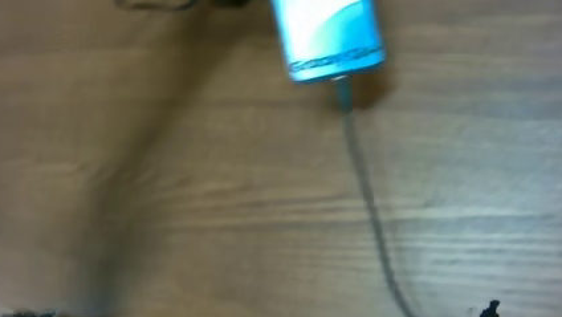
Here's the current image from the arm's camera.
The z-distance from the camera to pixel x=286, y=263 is 15.8 inches.
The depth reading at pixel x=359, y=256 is 14.8 inches.
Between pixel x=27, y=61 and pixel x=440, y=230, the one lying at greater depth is pixel x=27, y=61.
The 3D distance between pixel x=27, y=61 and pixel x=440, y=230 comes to 25.2 inches.
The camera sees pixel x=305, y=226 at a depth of 15.9 inches.
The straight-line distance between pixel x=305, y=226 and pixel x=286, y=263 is 1.5 inches.
